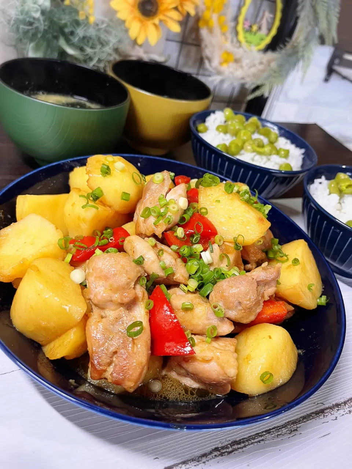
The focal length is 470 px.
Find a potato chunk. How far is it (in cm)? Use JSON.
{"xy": [47, 301], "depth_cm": 27.5}
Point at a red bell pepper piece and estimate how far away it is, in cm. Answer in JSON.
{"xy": [166, 328], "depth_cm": 28.8}
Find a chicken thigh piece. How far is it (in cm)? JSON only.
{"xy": [116, 320], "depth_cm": 28.3}
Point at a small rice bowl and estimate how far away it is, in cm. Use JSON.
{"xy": [253, 157], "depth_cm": 47.9}
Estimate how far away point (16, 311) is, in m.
0.28
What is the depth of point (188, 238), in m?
0.33
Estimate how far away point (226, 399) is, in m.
0.29
